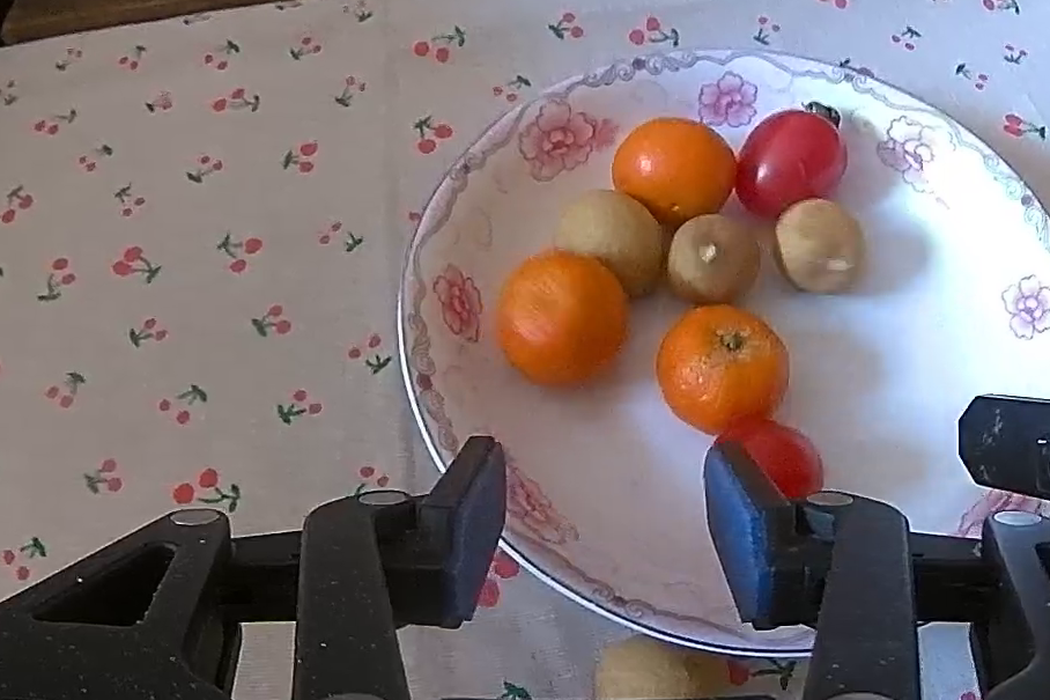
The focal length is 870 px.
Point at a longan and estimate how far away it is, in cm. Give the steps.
Pixel: (818, 245)
Opposite edges: (819, 199), (819, 294)
Span in pixels = 294 − 199 = 95 px
Physical span ≈ 2.7 cm
Depth = focal length × physical span ÷ span in pixels = 870 × 2.7 ÷ 95 = 24.7 cm
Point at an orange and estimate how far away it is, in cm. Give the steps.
Pixel: (562, 315)
Opposite edges: (518, 373), (605, 265)
Span in pixels = √((605 − 518)² + (373 − 265)²) = 139 px
Physical span ≈ 3.5 cm
Depth = focal length × physical span ÷ span in pixels = 870 × 3.5 ÷ 139 = 21.9 cm
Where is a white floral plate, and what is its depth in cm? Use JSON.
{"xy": [1020, 275], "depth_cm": 23.4}
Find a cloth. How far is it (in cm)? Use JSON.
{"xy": [93, 266], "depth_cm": 25.0}
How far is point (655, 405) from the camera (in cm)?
22.7
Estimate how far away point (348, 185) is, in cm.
27.9
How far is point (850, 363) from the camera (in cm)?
23.6
